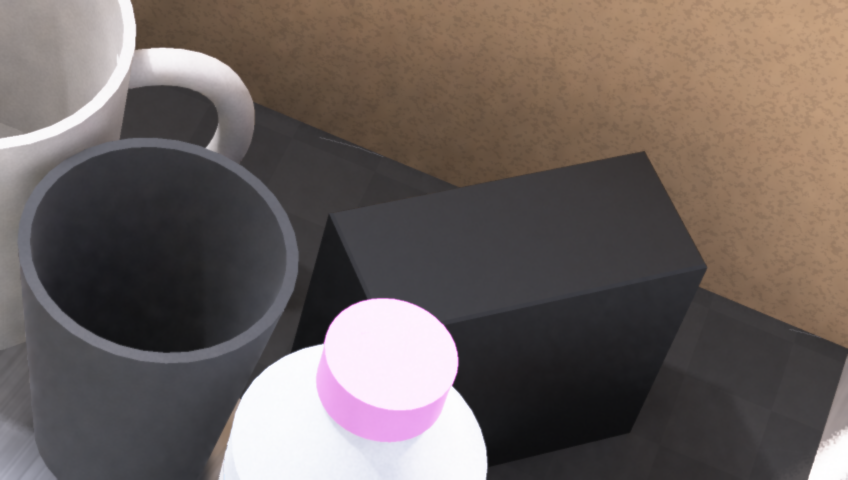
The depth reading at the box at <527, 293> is 66.2 cm.
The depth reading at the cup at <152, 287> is 70.0 cm.
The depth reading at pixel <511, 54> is 73.7 cm.
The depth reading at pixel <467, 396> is 68.7 cm.
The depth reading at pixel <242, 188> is 66.6 cm.
